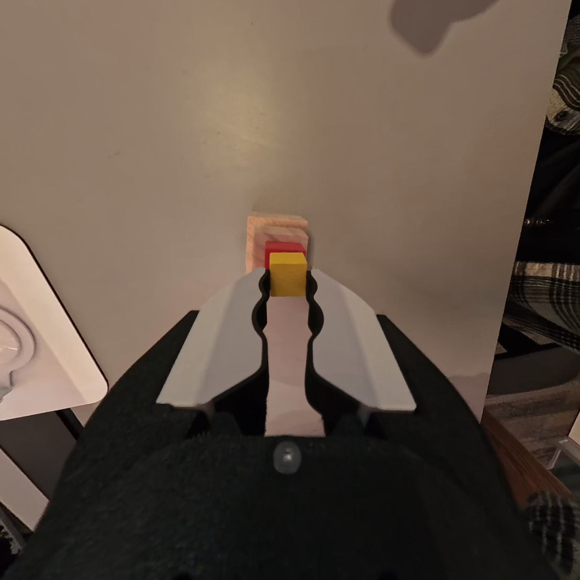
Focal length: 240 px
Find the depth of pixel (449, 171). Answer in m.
0.25 meters
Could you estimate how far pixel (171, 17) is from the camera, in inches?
7 inches
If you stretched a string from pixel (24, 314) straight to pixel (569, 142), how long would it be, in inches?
26 inches
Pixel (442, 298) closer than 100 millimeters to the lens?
no
